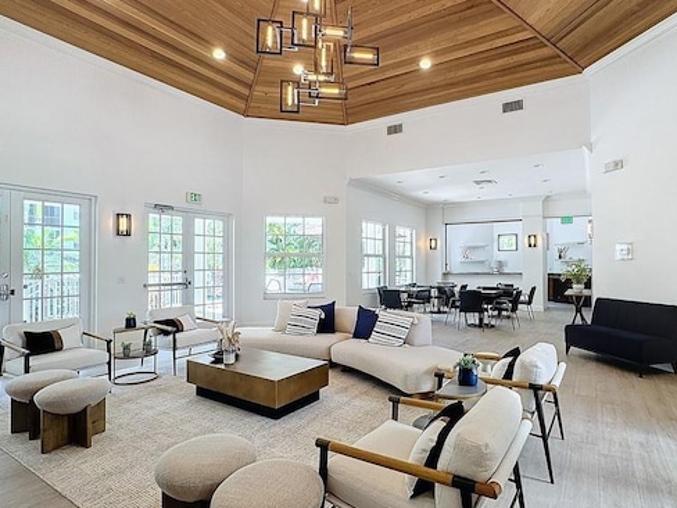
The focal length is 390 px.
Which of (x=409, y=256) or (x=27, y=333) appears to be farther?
(x=409, y=256)

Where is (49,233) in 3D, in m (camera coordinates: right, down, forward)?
(-3.97, -0.27, 5.85)

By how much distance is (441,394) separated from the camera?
268cm

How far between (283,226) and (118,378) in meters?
4.48

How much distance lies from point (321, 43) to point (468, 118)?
412 centimetres

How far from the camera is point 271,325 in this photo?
27.7 feet

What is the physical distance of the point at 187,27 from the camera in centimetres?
600

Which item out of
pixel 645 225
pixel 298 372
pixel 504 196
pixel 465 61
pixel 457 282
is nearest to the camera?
pixel 298 372

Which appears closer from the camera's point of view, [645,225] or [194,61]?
[645,225]

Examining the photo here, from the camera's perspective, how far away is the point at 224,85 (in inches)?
293

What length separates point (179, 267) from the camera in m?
7.36

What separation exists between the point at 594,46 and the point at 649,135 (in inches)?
61.4

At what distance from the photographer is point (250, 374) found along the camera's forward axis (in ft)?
12.2

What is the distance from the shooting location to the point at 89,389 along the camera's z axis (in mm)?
3086

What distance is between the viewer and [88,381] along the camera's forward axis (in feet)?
10.5

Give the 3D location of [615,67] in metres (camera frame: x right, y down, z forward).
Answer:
(4.11, -2.76, 5.55)

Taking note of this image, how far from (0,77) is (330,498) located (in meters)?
6.30

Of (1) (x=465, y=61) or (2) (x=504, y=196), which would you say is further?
(2) (x=504, y=196)

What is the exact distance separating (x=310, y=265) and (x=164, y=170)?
131 inches

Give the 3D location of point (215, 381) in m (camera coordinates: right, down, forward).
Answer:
(-1.18, 1.25, 3.96)

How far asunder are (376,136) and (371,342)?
5056mm

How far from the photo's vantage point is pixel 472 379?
2.89 meters

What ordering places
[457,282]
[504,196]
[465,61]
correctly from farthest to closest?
1. [457,282]
2. [504,196]
3. [465,61]
